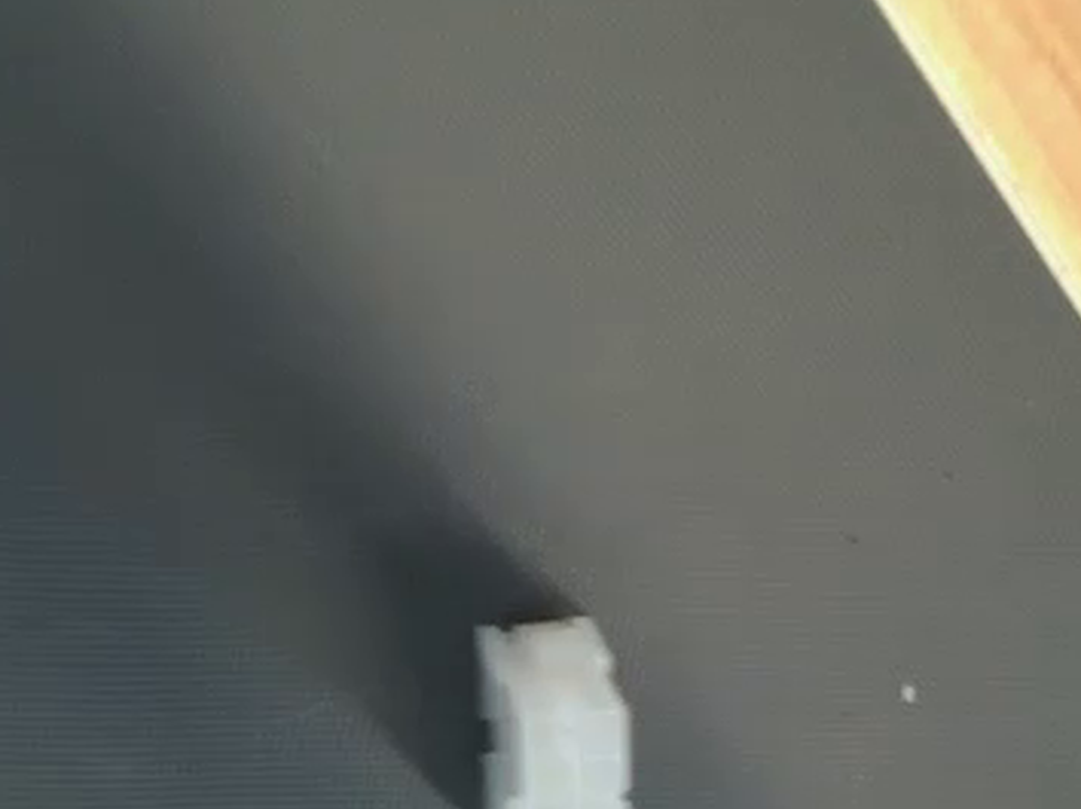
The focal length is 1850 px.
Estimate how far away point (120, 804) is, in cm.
19.2
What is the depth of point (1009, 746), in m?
0.203
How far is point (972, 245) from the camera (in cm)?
18.7
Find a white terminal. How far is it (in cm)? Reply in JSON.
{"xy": [560, 761], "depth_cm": 18.7}
